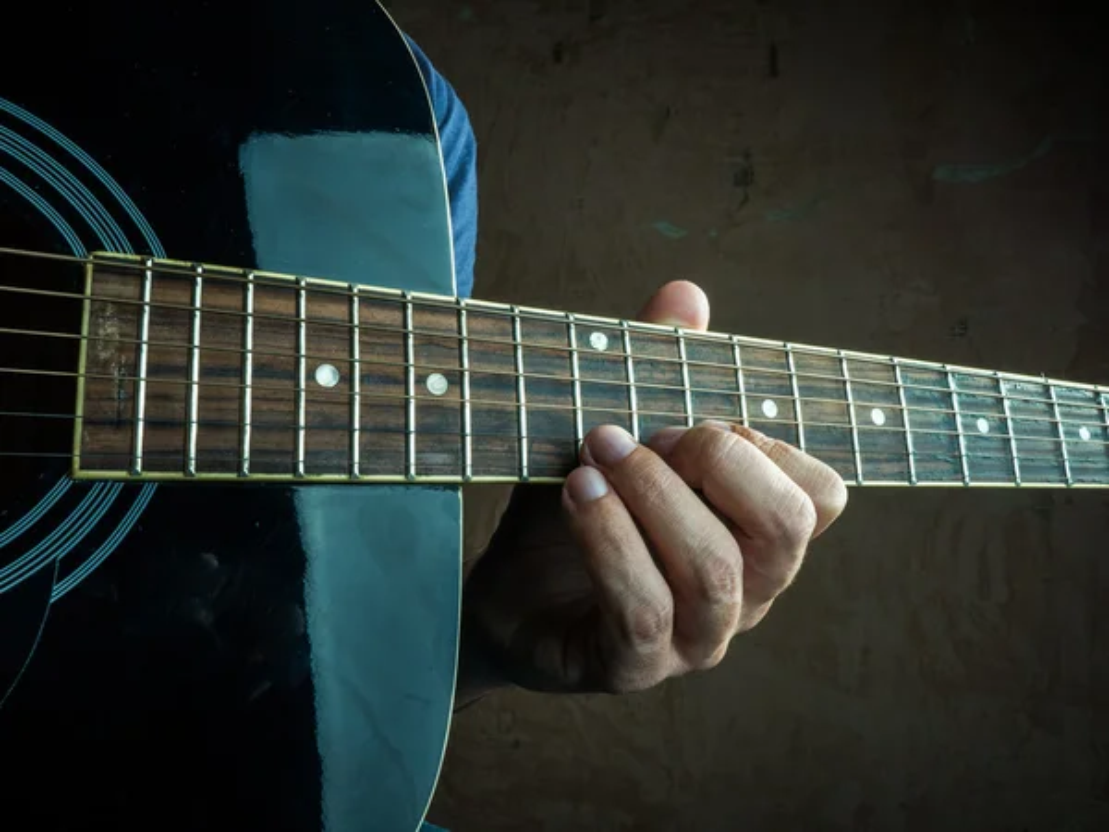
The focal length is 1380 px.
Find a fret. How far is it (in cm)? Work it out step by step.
Pixel: (143, 368)
Opposite edges: (135, 472), (148, 257)
Size in pixels = sqrt((148 - 135)^2 + (472 - 257)^2) = 215 px
Real size: about 5.5 cm
Depth = focal length * real size / size in pixels = 1380 * 5.5 / 215 = 35.3 cm
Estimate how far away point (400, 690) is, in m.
0.385
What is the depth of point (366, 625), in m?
0.382
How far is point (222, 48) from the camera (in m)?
0.385
